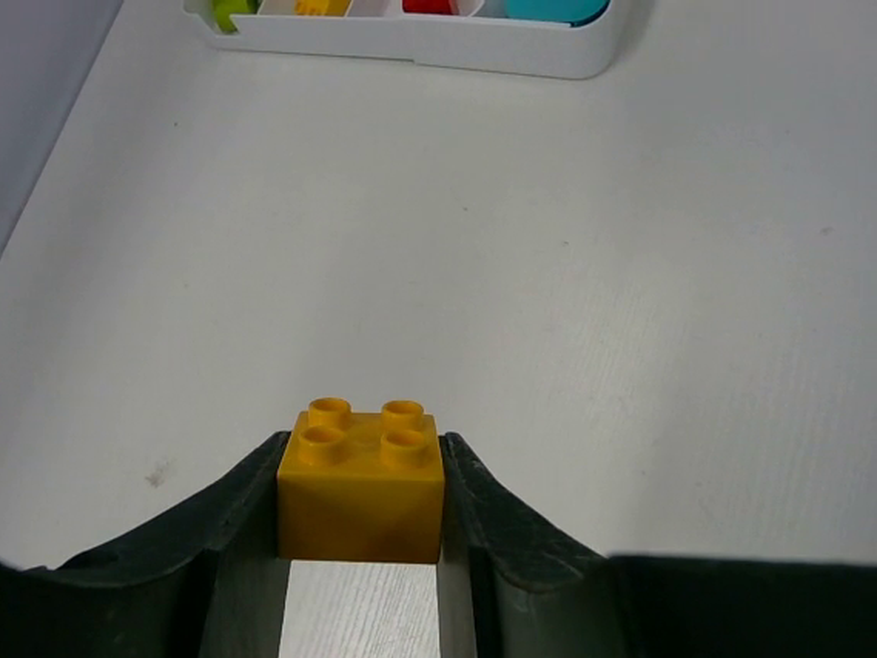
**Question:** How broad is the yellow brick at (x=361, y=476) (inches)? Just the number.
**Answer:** 1.2

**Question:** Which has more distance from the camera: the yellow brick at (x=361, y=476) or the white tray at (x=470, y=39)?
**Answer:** white tray

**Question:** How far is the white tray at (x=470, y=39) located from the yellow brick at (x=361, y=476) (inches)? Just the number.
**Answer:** 14.3

